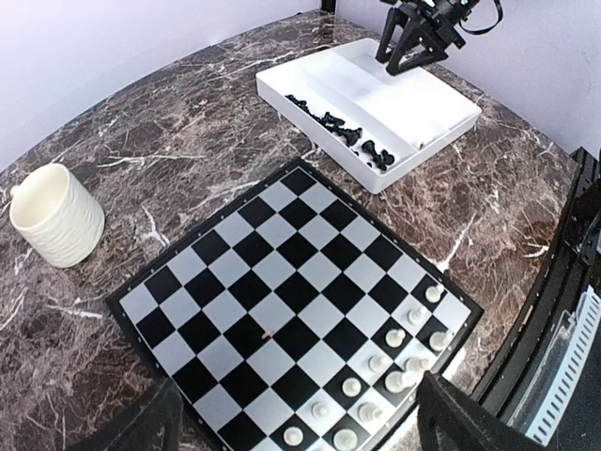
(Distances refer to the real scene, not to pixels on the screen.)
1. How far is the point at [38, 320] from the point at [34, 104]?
Approximately 38.7 cm
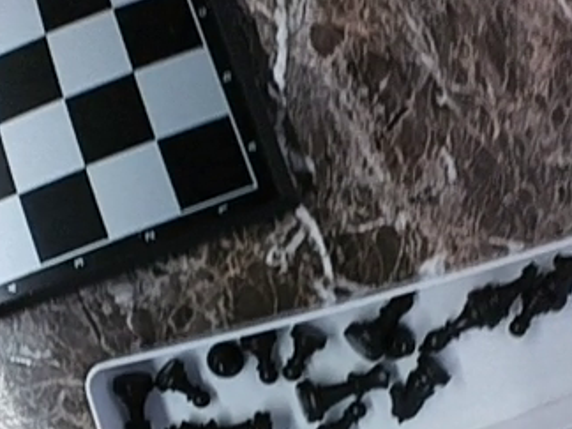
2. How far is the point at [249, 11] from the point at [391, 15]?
Approximately 6.6 cm
